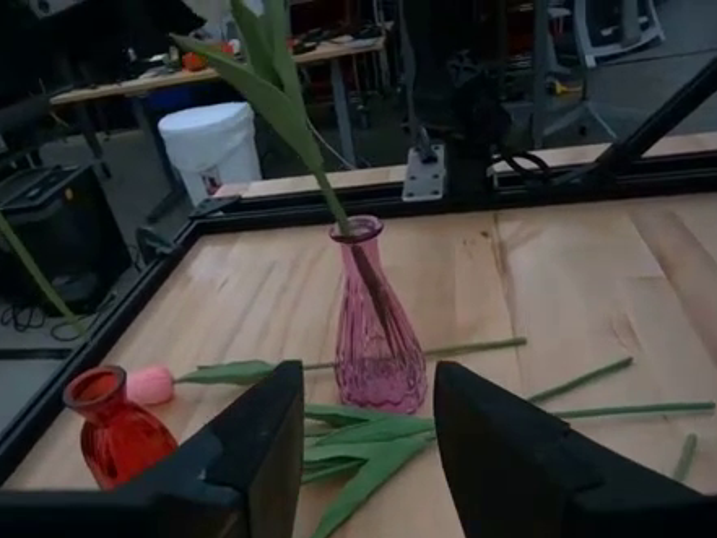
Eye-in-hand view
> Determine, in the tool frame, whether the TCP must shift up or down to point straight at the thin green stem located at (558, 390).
down
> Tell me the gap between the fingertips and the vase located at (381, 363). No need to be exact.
approx. 26 cm
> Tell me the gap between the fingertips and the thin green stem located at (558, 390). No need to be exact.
approx. 32 cm
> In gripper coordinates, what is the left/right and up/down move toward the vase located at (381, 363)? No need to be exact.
right: 3 cm; down: 11 cm
